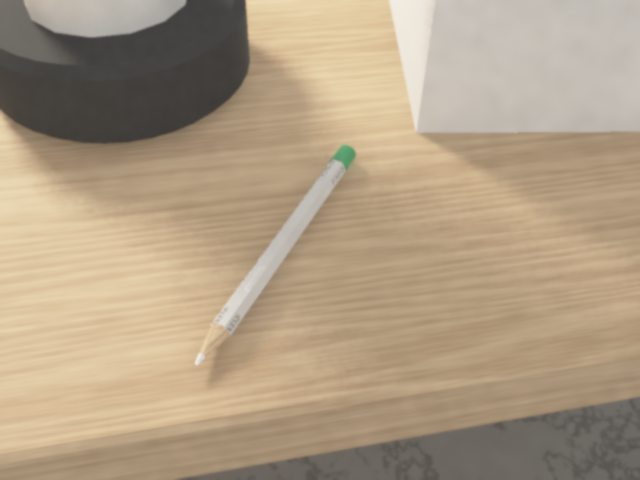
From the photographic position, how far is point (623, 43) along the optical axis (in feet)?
0.823

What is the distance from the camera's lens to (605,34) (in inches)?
9.76

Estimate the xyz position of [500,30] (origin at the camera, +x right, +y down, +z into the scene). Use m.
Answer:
(0.064, -0.074, 0.246)

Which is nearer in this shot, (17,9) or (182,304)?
(182,304)

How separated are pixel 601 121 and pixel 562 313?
3.88 inches

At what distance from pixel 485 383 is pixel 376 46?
178mm

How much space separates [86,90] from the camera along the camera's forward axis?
247 millimetres

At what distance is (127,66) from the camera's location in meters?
0.246

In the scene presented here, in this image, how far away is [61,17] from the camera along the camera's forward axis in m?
0.253

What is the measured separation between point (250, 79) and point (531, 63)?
0.117 metres

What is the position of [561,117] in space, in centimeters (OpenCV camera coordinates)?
(9.5, -4.8, 27.4)

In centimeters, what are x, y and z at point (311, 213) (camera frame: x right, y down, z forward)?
(-0.3, -0.9, 23.8)

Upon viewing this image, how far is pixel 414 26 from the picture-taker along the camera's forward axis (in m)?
0.278

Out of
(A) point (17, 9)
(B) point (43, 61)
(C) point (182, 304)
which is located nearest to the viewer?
(C) point (182, 304)

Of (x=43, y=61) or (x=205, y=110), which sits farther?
(x=205, y=110)

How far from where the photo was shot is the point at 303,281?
0.224m

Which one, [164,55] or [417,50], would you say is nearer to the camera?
[164,55]

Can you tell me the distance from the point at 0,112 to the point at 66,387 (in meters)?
0.139

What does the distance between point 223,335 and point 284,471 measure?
2.776ft

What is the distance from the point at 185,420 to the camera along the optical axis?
0.621 feet

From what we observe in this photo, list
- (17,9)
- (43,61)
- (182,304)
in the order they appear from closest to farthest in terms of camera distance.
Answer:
(182,304), (43,61), (17,9)

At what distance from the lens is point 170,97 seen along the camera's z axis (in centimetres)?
25.9

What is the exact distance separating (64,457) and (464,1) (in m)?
0.189
